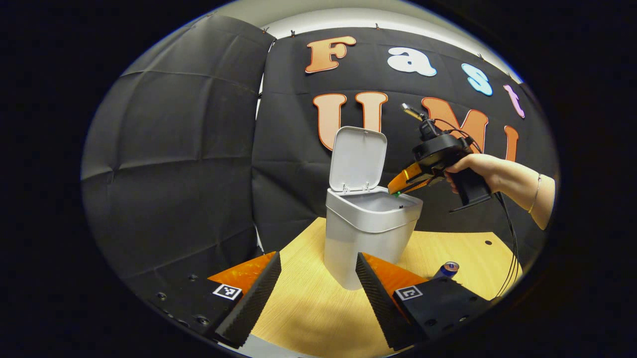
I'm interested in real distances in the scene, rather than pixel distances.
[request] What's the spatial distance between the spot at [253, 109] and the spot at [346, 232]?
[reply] Approximately 30.6 in
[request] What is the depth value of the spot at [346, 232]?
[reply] Approximately 14.1 in
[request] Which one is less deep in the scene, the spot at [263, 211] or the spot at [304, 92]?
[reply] The spot at [304, 92]
